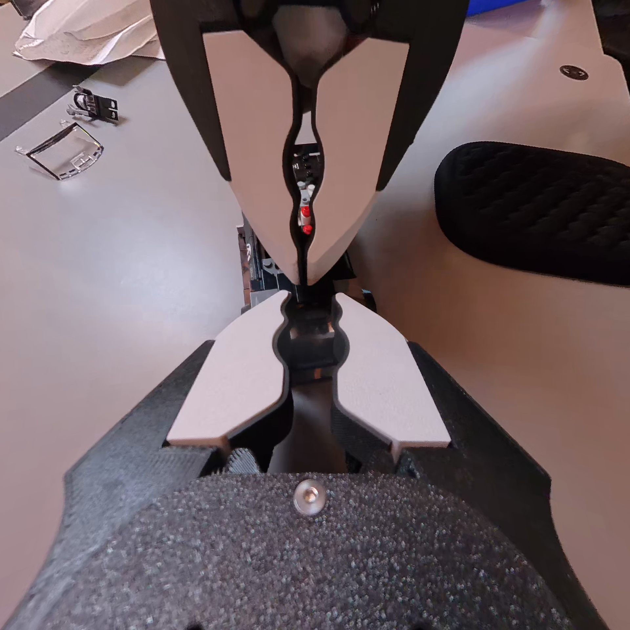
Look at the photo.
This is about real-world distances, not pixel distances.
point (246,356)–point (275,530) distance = 50 mm
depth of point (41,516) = 125 mm
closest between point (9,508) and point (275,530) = Point (275,530)
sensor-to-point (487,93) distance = 305 mm
